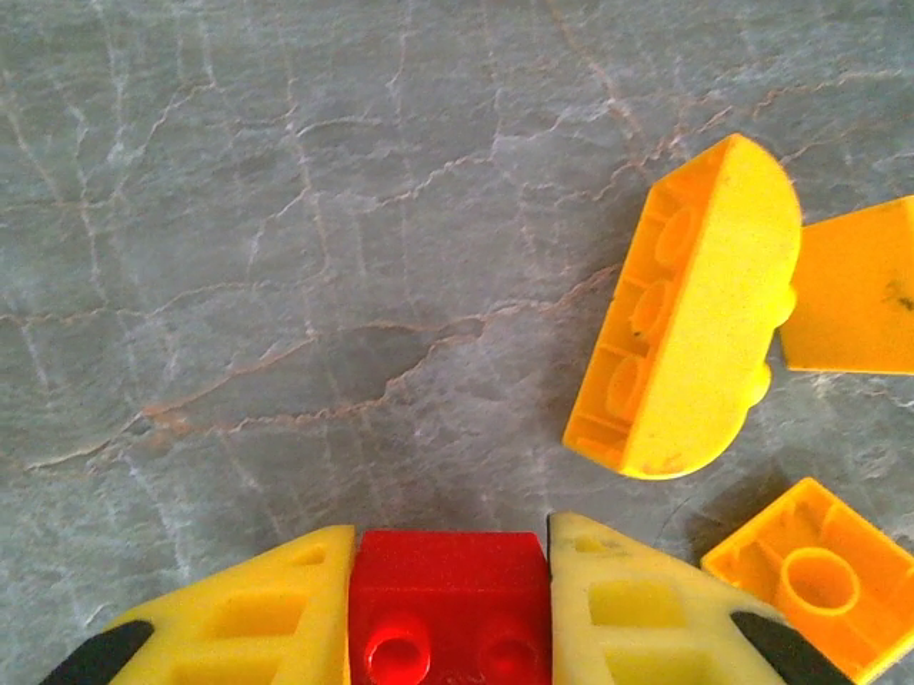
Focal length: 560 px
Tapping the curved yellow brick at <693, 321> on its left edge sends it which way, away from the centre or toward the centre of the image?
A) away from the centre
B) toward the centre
A
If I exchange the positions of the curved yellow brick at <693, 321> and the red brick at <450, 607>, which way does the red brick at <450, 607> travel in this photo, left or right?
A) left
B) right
B
